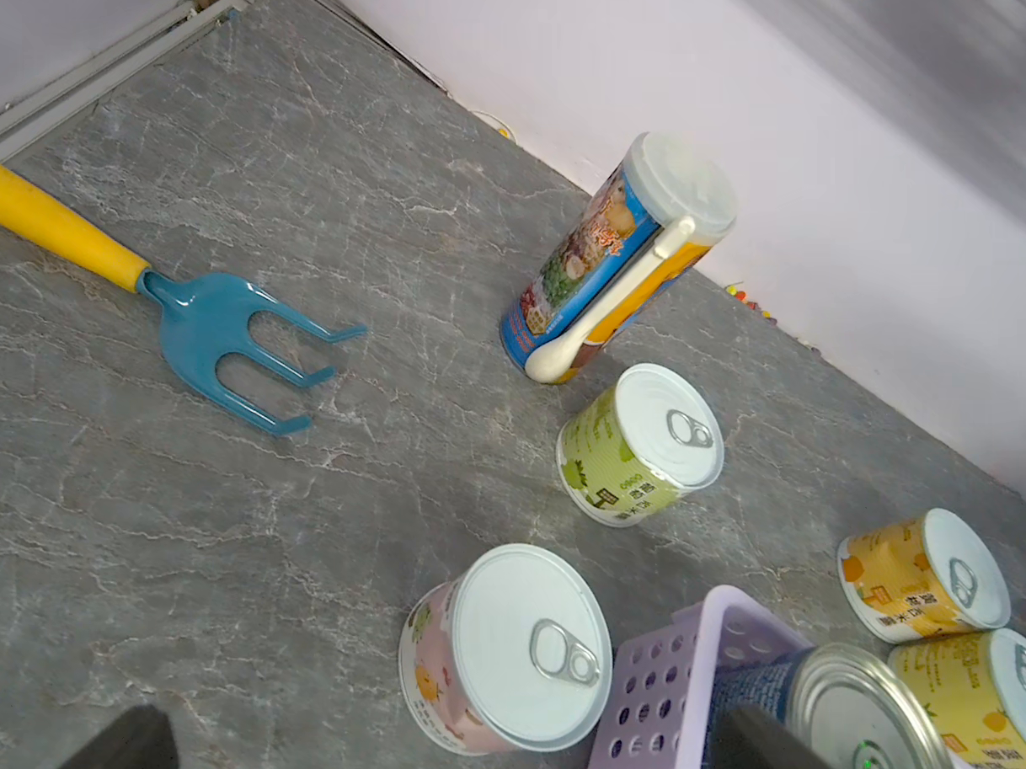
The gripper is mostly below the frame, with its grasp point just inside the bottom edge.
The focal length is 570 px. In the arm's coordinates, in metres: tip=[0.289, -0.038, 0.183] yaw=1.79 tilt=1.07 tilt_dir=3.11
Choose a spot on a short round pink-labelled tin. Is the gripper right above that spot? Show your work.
Short round pink-labelled tin: pixel (507, 639)
Where the gripper would land: (260, 764)
Gap right in the picture ≈ 0.083 m
Gap up in the picture ≈ 0.041 m
Picture right, in the arm's axes = (cos(yaw), sin(yaw)) = (cos(1.79), sin(1.79)) = (-0.217, 0.976)
Picture up, in the arm's axes = (-sin(yaw), cos(yaw)) = (-0.976, -0.217)
Move = gap right × picture right + gap up × picture up = 0.083 × (-0.217, 0.976) + 0.041 × (-0.976, -0.217) = (-0.058, 0.072) m
Target = tip + move = (0.289, -0.038) + (-0.058, 0.072) = (0.231, 0.034) m
Distance to move = √((-0.058)² + 0.072²) = 0.092 m
Lined up (within 0.02 m)? 0.092 ≥ 0.02, so no
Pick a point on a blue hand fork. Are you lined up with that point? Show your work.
Blue hand fork: pixel (210, 306)
Where the gripper would land: (260, 764)
Gap right in the picture ≈ -0.058 m
Gap up in the picture ≈ 0.197 m
Picture right, in the arm's axes = (cos(yaw), sin(yaw)) = (cos(1.79), sin(1.79)) = (-0.217, 0.976)
Picture up, in the arm's axes = (-sin(yaw), cos(yaw)) = (-0.976, -0.217)
Move = gap right × picture right + gap up × picture up = -0.058 × (-0.217, 0.976) + 0.197 × (-0.976, -0.217) = (-0.180, -0.099) m
Target = tip + move = (0.289, -0.038) + (-0.180, -0.099) = (0.109, -0.137) m
Distance to move = √((-0.180)² + (-0.099)²) = 0.205 m
Lined up (within 0.02 m)? 0.205 ≥ 0.02, so no
